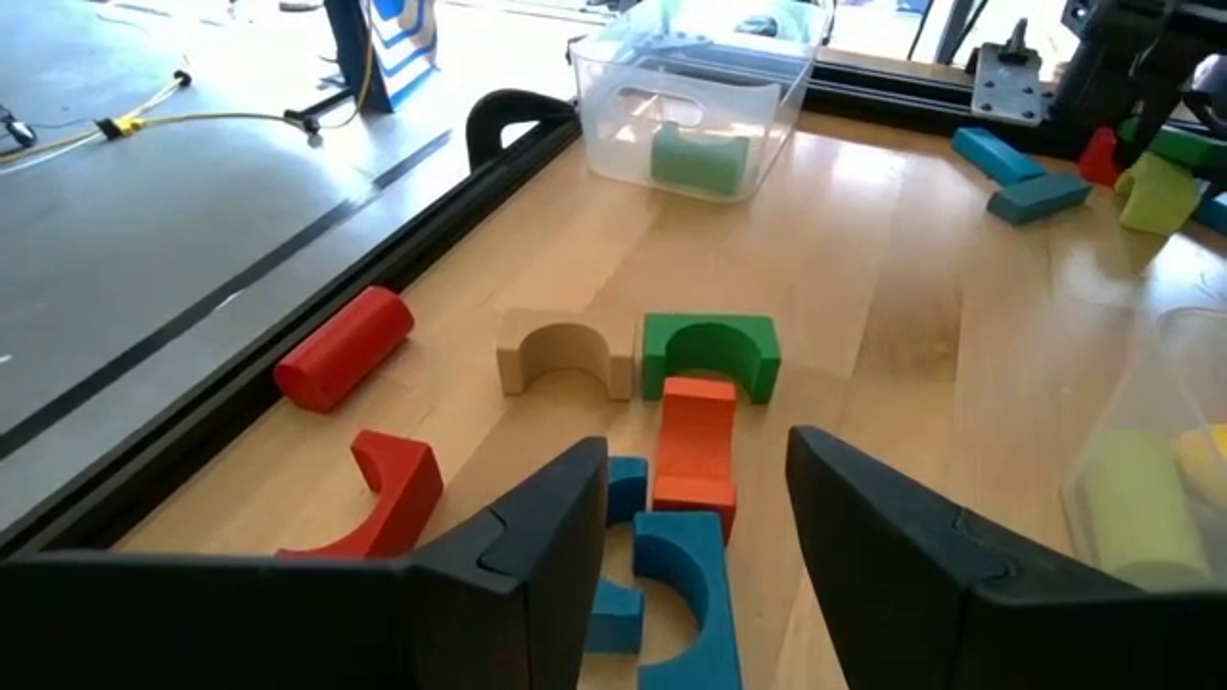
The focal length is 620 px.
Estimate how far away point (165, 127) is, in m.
2.445
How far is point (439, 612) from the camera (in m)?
0.038
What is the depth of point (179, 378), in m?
1.490
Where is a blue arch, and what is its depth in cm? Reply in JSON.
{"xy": [683, 587], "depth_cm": 21.8}
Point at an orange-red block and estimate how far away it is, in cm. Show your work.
Location: (694, 451)
Endpoints: (657, 452), (733, 460)
Size in pixels = √((733 - 657)² + (460 - 452)²) = 76 px
Physical size ≈ 3.1 cm
Distance from the camera = focal length × physical size / size in pixels = 620 × 3.1 / 76 = 25.3 cm
